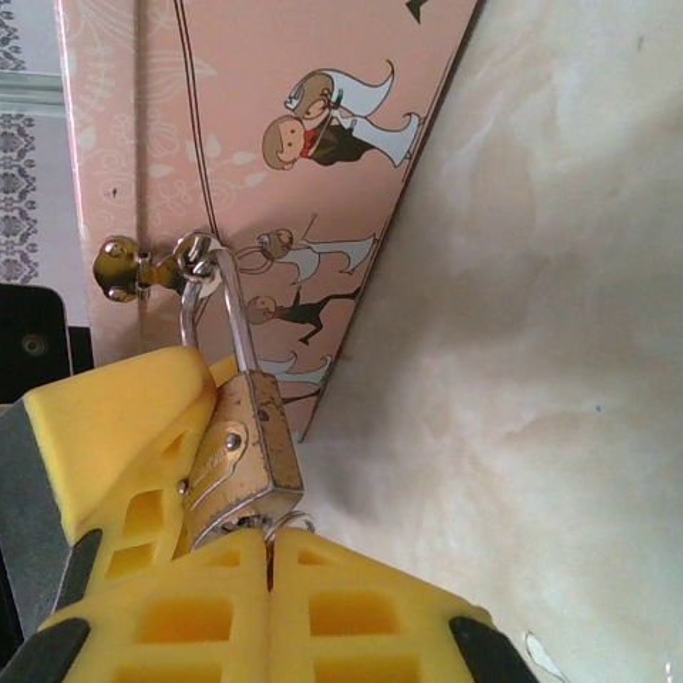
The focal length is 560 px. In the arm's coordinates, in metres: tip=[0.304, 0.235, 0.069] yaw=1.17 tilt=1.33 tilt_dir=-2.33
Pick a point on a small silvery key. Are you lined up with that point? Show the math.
Small silvery key: pixel (272, 530)
Spot straight below the gripper: (559, 519)
Error right in the image ≈ 0.004 m
Error up in the image ≈ 0.007 m
Image right, in the arm's axes = (cos(yaw), sin(yaw)) = (cos(1.17), sin(1.17)) = (0.390, 0.921)
Image up, in the arm's axes = (-sin(yaw), cos(yaw)) = (-0.921, 0.390)
Move = error right · image right + error up · image up = 0.004 · (0.390, 0.921) + 0.007 · (-0.921, 0.390) = (-0.005, 0.006) m
New position = tip + move = (0.304, 0.235) + (-0.005, 0.006) = (0.299, 0.241) m
Distance to move = √((-0.005)² + 0.006²) = 0.008 m
Lined up (within 0.02 m)? 0.008 < 0.02, so yes
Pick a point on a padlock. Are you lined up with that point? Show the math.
Padlock: pixel (249, 456)
Spot straight below the gripper: (559, 519)
Error right in the image ≈ -0.012 m
Error up in the image ≈ 0.015 m
Image right, in the arm's axes = (cos(yaw), sin(yaw)) = (cos(1.17), sin(1.17)) = (0.390, 0.921)
Image up, in the arm's axes = (-sin(yaw), cos(yaw)) = (-0.921, 0.390)
Move = error right · image right + error up · image up = -0.012 · (0.390, 0.921) + 0.015 · (-0.921, 0.390) = (-0.018, -0.005) m
New position = tip + move = (0.304, 0.235) + (-0.018, -0.005) = (0.286, 0.230) m
Distance to move = √((-0.018)² + (-0.005)²) = 0.019 m
Lined up (within 0.02 m)? 0.019 < 0.02, so yes
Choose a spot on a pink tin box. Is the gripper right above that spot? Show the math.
Pink tin box: pixel (234, 114)
Spot straight below the gripper: (559, 519)
Error right in the image ≈ -0.037 m
Error up in the image ≈ 0.083 m
Image right, in the arm's axes = (cos(yaw), sin(yaw)) = (cos(1.17), sin(1.17)) = (0.390, 0.921)
Image up, in the arm's axes = (-sin(yaw), cos(yaw)) = (-0.921, 0.390)
Move = error right · image right + error up · image up = -0.037 · (0.390, 0.921) + 0.083 · (-0.921, 0.390) = (-0.091, -0.002) m
New position = tip + move = (0.304, 0.235) + (-0.091, -0.002) = (0.213, 0.233) m
Distance to move = √((-0.091)² + (-0.002)²) = 0.091 m
Lined up (within 0.02 m)? 0.091 ≥ 0.02, so no
